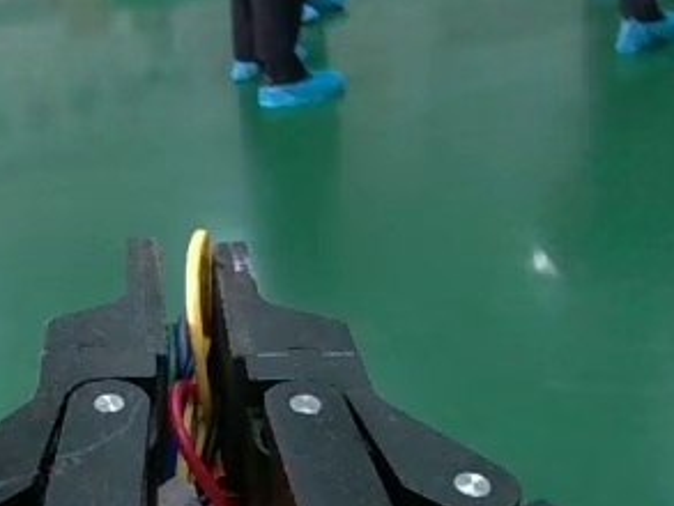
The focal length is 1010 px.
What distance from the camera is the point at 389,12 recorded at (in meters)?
3.848

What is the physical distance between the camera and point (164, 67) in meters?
3.549

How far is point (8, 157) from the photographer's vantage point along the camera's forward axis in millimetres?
2963

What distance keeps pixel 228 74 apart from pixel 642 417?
6.762 feet

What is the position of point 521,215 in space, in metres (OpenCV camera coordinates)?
(0.409, -0.088, 2.480)

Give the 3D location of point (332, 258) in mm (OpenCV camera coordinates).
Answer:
(-20, 13, 2338)

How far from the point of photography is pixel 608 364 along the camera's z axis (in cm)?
196.8

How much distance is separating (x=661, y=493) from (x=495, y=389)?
0.333 metres

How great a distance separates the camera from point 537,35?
354.4cm

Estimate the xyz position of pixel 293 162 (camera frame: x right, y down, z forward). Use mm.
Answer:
(-130, -249, 2796)

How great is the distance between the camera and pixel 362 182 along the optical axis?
2659 mm

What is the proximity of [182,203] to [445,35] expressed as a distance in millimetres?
1385

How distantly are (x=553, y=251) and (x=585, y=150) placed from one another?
532 mm

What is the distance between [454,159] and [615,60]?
2.712 ft

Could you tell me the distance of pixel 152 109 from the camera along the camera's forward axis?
3.237m

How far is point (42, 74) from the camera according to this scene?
3.610m

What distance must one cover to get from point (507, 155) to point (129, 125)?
114.4cm

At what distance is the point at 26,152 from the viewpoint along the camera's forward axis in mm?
2980
